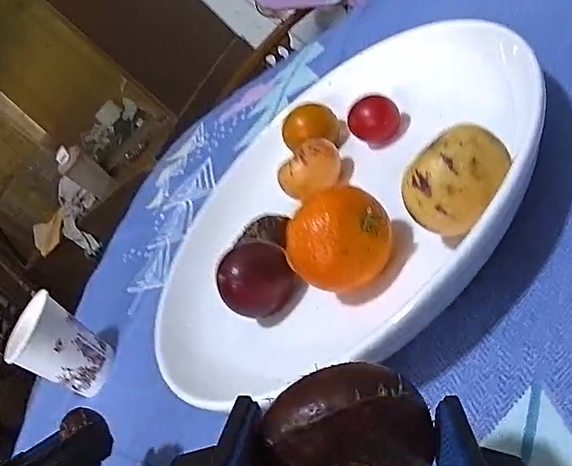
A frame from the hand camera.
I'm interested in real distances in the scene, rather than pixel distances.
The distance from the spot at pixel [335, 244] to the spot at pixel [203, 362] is 111mm.
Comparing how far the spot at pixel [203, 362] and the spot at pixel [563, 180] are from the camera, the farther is the spot at pixel [203, 362].
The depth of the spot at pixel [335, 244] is 212mm.
